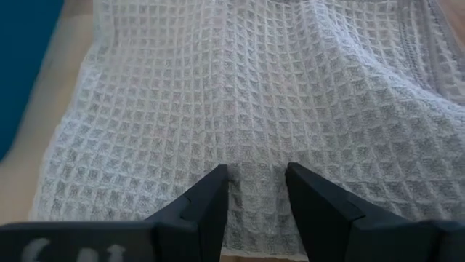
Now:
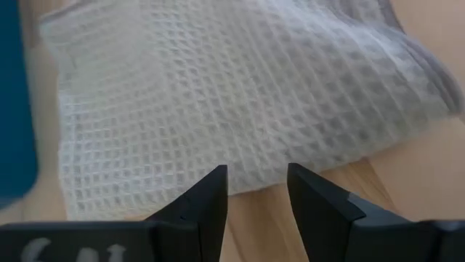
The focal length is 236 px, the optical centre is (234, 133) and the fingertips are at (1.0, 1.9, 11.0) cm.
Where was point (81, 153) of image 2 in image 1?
[85, 138]
